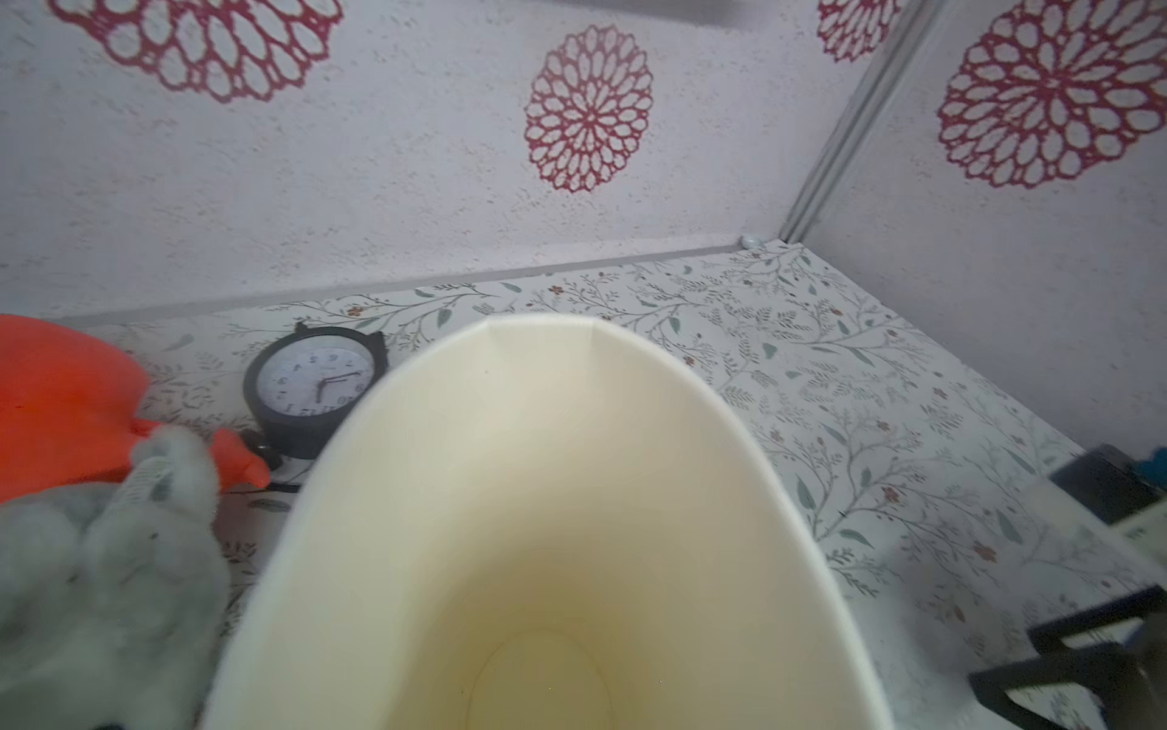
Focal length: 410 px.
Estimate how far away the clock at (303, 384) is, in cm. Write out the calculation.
Physical size ≈ 10.2 cm
Edge pixels: (262, 434), (350, 329)
Size in the image = sqrt((350 - 262)^2 + (434 - 329)^2) = 137 px
Depth = focal length * physical size / size in the image = 410 * 10.2 / 137 = 30.5 cm
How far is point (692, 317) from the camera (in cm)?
50.7
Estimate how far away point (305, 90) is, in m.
0.356
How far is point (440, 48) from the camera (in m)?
0.375
